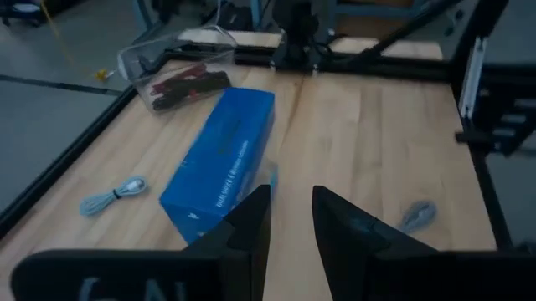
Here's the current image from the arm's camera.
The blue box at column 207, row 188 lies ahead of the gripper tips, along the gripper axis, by 0.120 metres.
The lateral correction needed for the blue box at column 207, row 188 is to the left.
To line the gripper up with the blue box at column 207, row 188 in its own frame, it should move 0.066 metres to the left and 0.057 metres down.
